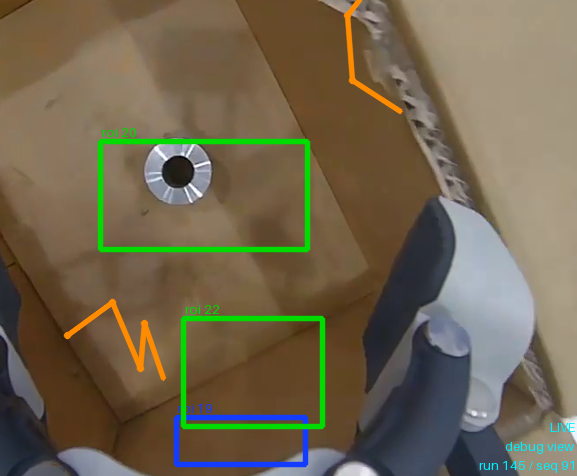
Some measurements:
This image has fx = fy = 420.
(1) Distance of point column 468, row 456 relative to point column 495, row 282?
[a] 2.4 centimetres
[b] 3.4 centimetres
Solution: b
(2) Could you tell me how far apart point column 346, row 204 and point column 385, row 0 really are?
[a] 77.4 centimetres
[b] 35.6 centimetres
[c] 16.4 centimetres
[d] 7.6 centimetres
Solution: c
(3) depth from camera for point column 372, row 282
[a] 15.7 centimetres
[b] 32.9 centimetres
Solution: b
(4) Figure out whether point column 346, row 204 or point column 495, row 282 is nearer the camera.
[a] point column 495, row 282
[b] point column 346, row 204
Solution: a
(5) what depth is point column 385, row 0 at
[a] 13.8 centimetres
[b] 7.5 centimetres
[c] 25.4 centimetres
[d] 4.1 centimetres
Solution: a
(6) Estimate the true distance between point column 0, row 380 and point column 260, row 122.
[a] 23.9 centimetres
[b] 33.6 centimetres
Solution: a
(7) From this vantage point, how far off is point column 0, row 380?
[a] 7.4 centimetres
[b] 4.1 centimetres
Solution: a
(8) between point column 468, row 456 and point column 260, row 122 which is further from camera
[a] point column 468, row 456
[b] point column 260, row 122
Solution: b
